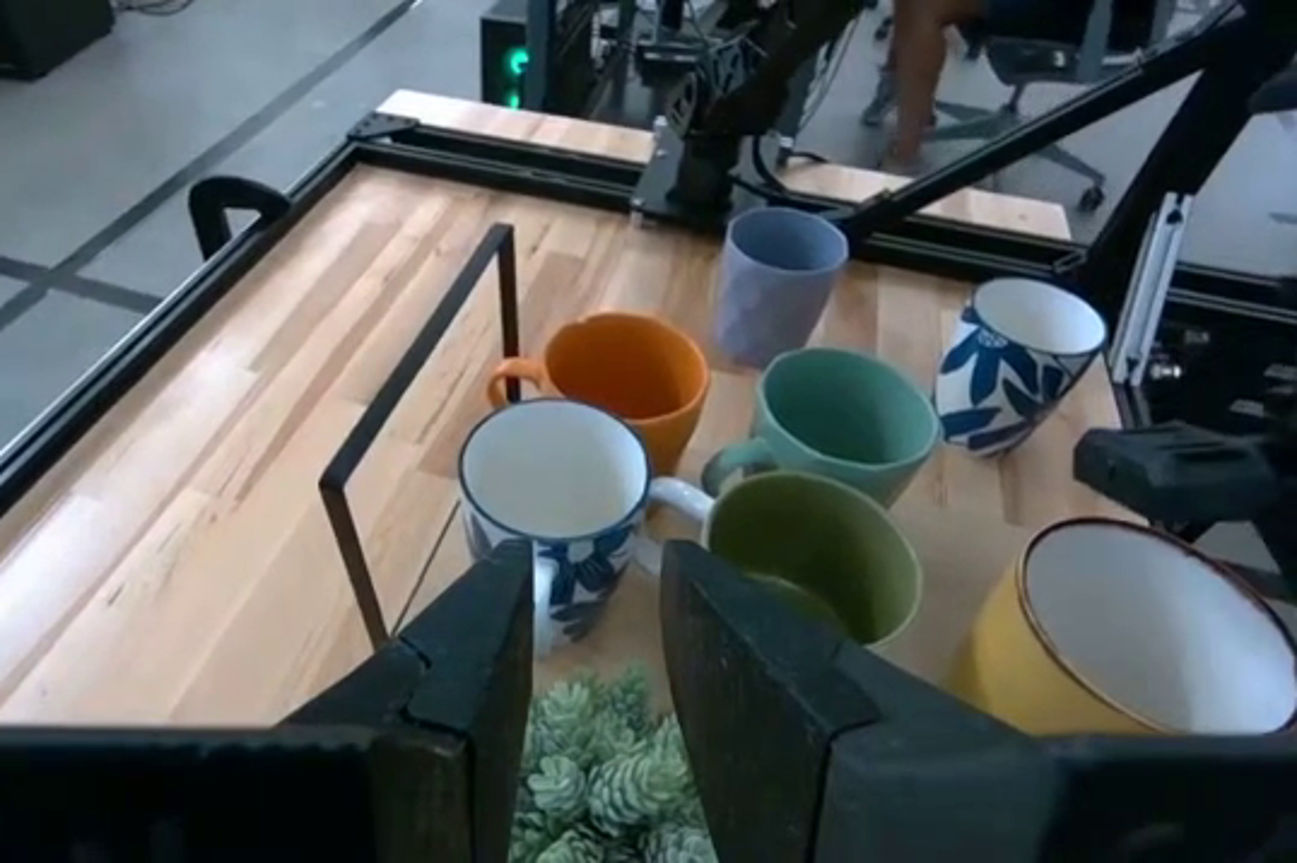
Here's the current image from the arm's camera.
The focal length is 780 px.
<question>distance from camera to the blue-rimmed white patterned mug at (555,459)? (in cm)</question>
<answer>Looks like 36.1 centimetres.</answer>
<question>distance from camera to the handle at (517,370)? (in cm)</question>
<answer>Looks like 42.4 centimetres.</answer>
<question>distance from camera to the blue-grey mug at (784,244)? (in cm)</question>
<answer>Looks like 60.9 centimetres.</answer>
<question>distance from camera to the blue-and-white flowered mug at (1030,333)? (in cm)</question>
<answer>Looks like 49.5 centimetres.</answer>
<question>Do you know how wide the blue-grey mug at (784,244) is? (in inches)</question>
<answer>Approximately 3.1 inches.</answer>
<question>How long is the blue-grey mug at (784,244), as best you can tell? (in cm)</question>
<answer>About 12.5 centimetres.</answer>
